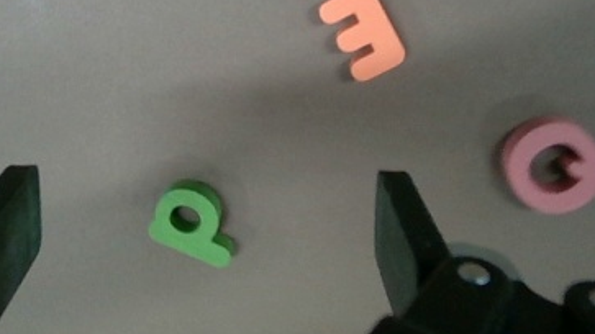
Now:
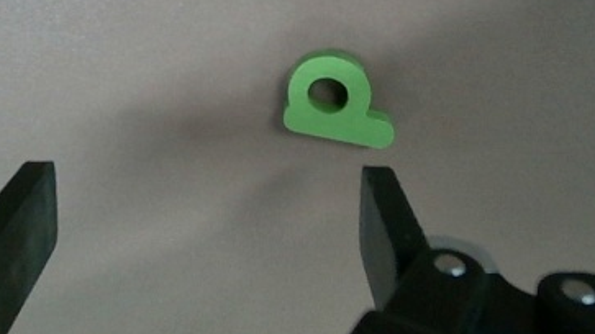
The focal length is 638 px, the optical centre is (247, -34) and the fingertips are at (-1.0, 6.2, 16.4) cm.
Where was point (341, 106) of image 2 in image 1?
[193, 229]
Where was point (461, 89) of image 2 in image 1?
[290, 234]
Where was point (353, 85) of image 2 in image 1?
[205, 216]
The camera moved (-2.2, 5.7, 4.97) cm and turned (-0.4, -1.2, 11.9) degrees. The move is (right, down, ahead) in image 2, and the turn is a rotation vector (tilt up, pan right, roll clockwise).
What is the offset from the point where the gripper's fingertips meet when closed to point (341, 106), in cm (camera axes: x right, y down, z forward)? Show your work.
Same point in image 1: (193, 229)
Lens distortion: small
With the camera's turn undone = (193, 229) rotated by (0.4, 1.2, -11.9) degrees = (261, 228)
Shift in y = 228 - 106 = 122 px
Pixels from centre = 228 - (-34) = 262 px
Depth = (focal length * move down - pixels from centre * move ahead) / shift = (638 * 5.7 - 262 * 4.97) / 122 = (3636.6 - 1302.14) / 122 = 2334.46 / 122 = 19.1 cm
Right of the camera = (x - centre x) * depth / focal length = (341 - 247) * 19.1 / 638 = 2.8 cm
Down from the camera = (y - centre y) * depth / focal length = (106 - (-34)) * 19.1 / 638 = 4.2 cm
Offset = (right, down, depth) - fingertips = (2.8, 4.2, 19.1) - (-1.0, 6.2, 16.4) = (3.8, -2.0, 2.7) cm
Would the fingertips close on that exact spot? no
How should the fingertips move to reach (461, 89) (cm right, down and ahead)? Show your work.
Same point in image 1: (290, 234)
Lens distortion: small
With the camera's turn undone = (290, 234) rotated by (0.4, 1.2, -11.9) degrees = (357, 213)
Shift in y = 213 - 89 = 124 px
Pixels from centre = 213 - (-34) = 247 px
Depth = (focal length * move down - pixels from centre * move ahead) / shift = (638 * 5.7 - 247 * 4.97) / 124 = (3636.6 - 1227.59) / 124 = 2409.01 / 124 = 19.4 cm
Right of the camera = (x - centre x) * depth / focal length = (461 - 247) * 19.4 / 638 = 6.5 cm
Down from the camera = (y - centre y) * depth / focal length = (89 - (-34)) * 19.4 / 638 = 3.7 cm
Offset = (right, down, depth) - fingertips = (6.5, 3.7, 19.4) - (-1.0, 6.2, 16.4) = (7.5, -2.5, 3.0) cm
Would the fingertips close on that exact spot? no
